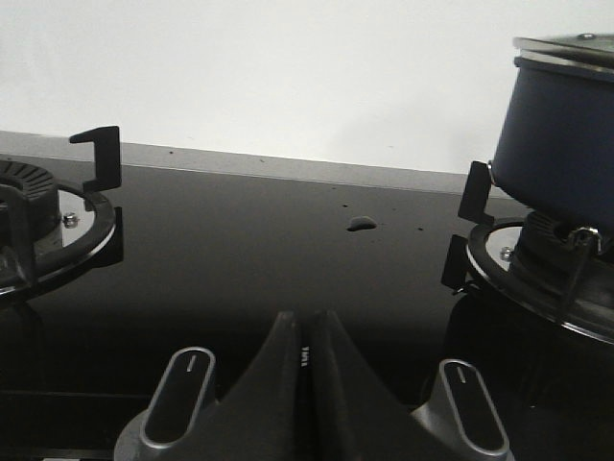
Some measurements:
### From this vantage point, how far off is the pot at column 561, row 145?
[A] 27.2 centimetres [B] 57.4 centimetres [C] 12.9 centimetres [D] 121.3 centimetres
[A]

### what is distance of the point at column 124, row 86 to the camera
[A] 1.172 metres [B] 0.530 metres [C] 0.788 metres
[B]

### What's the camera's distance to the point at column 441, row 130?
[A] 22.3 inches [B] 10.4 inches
[A]

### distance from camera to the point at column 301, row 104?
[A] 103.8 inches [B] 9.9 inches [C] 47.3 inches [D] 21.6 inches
[D]

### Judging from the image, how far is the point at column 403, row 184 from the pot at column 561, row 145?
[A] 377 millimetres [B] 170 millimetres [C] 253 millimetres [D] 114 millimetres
[C]

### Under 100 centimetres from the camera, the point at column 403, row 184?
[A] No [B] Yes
[B]

